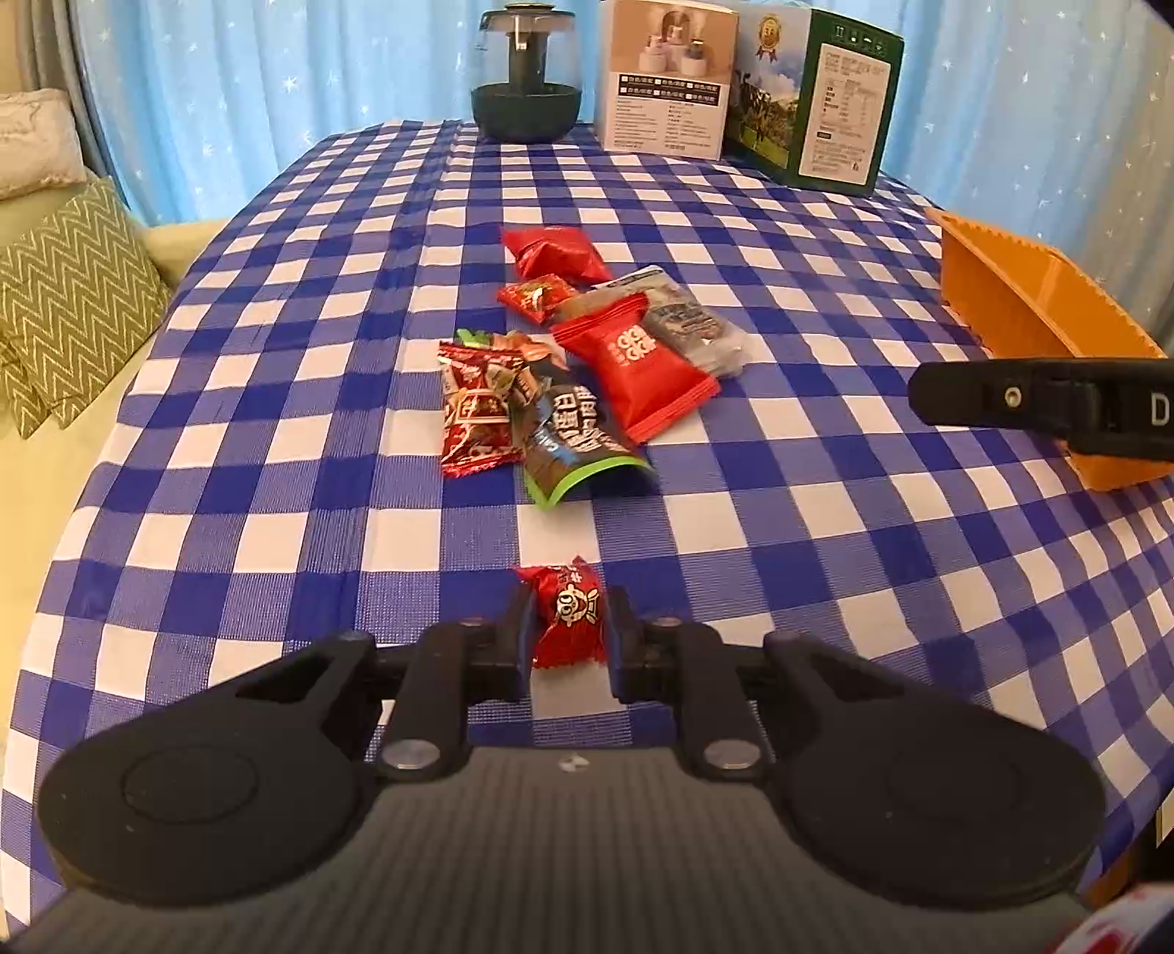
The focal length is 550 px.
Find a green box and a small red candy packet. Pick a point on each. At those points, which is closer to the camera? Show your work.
Green box: at (813, 91), depth ≈ 41.1 cm
Small red candy packet: at (650, 385), depth ≈ 23.1 cm
Depths: 23.1 < 41.1
Closer: small red candy packet
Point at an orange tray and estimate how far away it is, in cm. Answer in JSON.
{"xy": [1021, 296], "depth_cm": 25.0}
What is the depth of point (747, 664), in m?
0.088
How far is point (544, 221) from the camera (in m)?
0.372
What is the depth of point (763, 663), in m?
0.088
